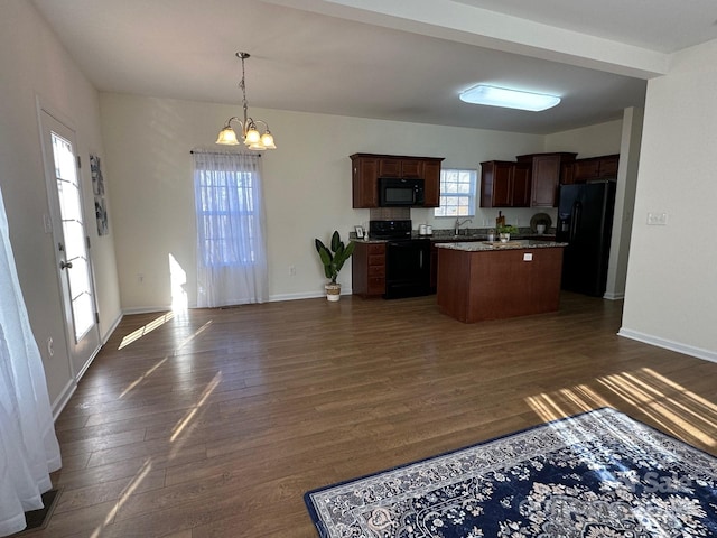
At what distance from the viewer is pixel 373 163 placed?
561 centimetres

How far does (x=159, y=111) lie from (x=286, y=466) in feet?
15.5

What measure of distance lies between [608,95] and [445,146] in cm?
244

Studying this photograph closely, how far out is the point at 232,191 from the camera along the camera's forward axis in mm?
5133

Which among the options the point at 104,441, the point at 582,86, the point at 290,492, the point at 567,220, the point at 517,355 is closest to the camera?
the point at 290,492

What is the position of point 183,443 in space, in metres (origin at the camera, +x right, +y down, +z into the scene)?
(-1.02, 1.01, 2.14)

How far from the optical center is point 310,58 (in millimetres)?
3453

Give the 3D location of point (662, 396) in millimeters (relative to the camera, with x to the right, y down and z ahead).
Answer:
(2197, 918, 2676)

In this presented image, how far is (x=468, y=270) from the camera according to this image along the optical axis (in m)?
4.33

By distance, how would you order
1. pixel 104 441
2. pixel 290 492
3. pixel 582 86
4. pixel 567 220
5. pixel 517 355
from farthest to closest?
1. pixel 567 220
2. pixel 582 86
3. pixel 517 355
4. pixel 104 441
5. pixel 290 492

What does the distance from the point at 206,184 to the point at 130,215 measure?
104cm

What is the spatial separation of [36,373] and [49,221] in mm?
1397

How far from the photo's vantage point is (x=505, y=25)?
8.70 ft

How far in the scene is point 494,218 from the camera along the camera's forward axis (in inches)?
277

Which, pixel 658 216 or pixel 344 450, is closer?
pixel 344 450

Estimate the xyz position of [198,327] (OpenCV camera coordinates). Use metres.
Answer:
(-1.86, 0.68, 4.30)

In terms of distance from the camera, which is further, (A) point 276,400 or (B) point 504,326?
(B) point 504,326

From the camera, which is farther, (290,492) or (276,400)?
(276,400)

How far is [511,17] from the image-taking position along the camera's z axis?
2.67 metres

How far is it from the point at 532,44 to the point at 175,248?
183 inches

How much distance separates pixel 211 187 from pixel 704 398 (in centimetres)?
546

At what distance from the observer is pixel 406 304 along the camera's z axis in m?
5.36

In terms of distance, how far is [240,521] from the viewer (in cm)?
161
